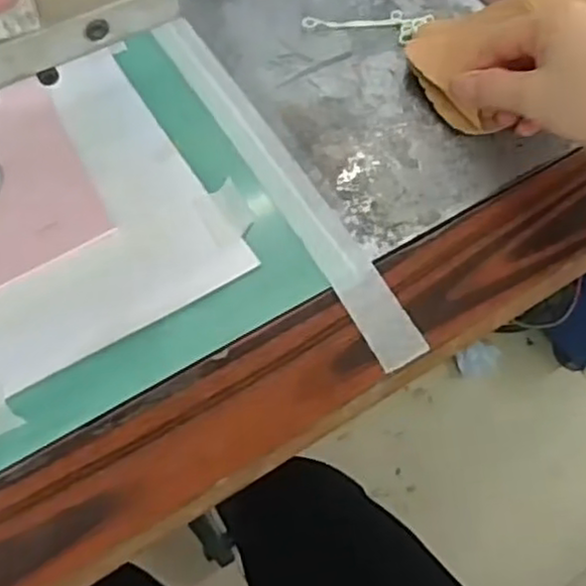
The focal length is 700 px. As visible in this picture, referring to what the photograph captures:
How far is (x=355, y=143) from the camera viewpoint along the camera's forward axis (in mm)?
395

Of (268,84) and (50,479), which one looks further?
(268,84)

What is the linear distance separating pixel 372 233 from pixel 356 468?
754mm

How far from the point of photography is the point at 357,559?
1.962 ft

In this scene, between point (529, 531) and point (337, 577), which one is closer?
point (337, 577)

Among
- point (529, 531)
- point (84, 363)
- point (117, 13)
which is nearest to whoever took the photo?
point (117, 13)

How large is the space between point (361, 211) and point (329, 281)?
0.153 ft

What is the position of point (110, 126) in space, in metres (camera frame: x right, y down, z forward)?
(-0.104, -0.097, 0.408)

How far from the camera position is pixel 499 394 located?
108.6 cm

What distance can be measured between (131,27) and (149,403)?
171 mm

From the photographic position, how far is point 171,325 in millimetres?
353

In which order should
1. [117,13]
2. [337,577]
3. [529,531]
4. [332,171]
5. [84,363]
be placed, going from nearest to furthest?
[117,13]
[84,363]
[332,171]
[337,577]
[529,531]

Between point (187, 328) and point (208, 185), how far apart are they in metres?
0.083

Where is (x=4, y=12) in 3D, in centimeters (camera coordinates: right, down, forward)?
(-11.6, -11.5, 28.9)

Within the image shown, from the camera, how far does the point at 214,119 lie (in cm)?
40.7

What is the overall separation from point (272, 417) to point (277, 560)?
33.9cm

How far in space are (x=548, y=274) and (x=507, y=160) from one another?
7.1cm

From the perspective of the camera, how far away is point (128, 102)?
0.417 meters

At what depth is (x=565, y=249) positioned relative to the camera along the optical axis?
1.150ft

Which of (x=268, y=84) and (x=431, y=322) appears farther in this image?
(x=268, y=84)

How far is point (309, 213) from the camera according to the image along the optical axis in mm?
373

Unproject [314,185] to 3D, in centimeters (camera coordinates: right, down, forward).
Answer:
(1.2, -6.0, 38.2)

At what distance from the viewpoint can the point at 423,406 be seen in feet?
3.632
